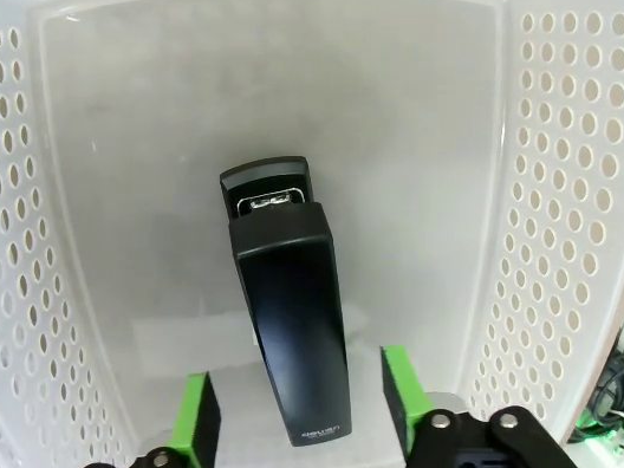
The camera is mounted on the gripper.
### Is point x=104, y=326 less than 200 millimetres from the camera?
Yes

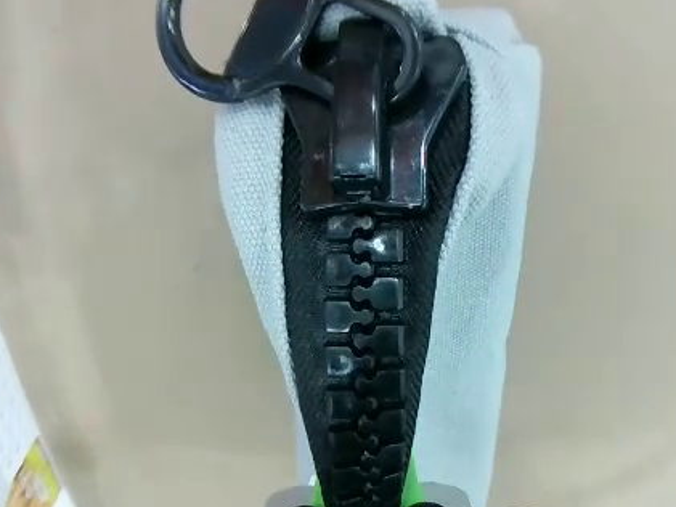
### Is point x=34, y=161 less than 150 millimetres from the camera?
No

